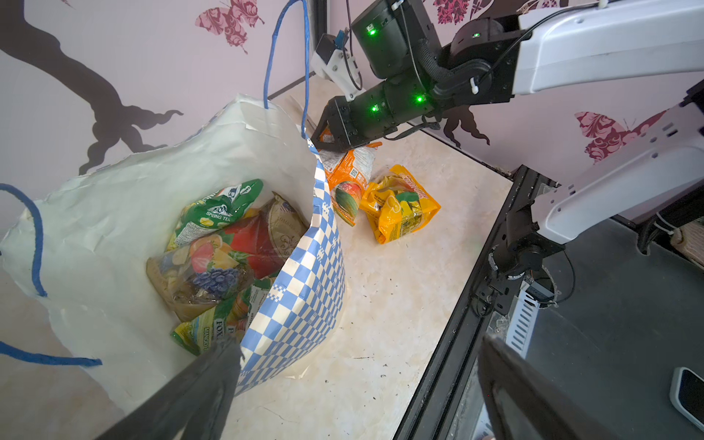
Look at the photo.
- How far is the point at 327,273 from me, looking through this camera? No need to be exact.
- 26cm
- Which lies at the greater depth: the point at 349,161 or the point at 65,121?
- The point at 65,121
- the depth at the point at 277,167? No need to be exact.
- 38cm
